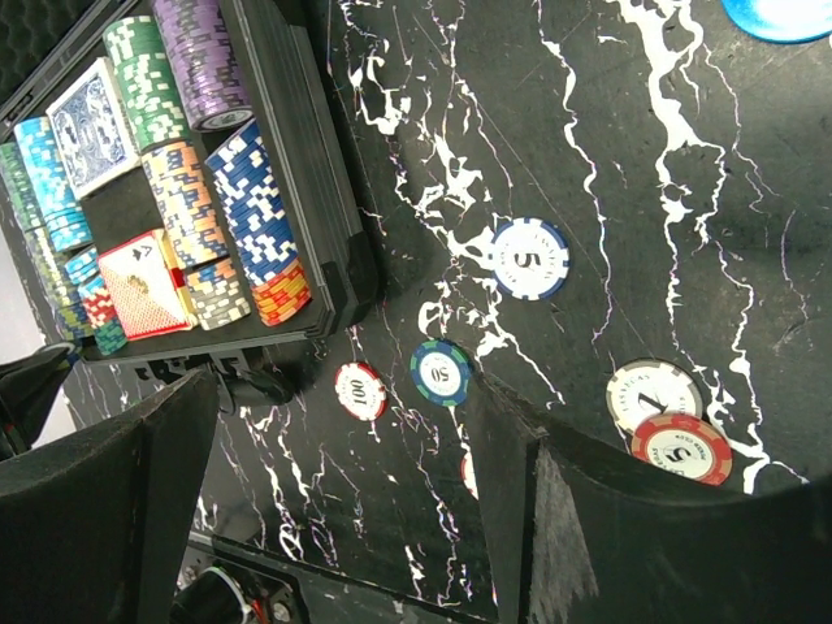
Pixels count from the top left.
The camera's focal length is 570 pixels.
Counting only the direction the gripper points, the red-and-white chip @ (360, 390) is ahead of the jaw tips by 12cm.
